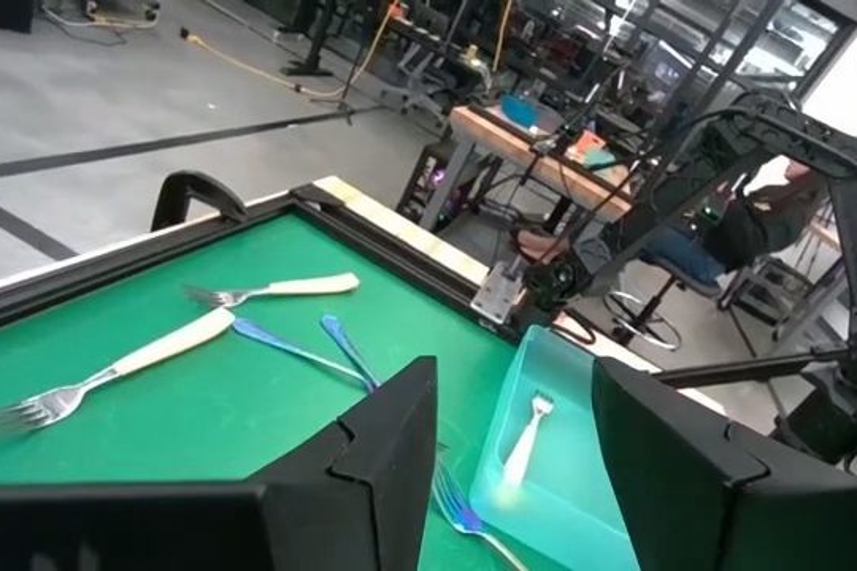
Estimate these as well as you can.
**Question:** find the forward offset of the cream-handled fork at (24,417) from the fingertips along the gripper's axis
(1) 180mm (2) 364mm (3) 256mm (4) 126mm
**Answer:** (1) 180mm

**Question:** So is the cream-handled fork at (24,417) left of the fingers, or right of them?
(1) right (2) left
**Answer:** (2) left

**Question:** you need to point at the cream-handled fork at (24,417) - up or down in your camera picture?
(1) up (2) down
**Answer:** (2) down

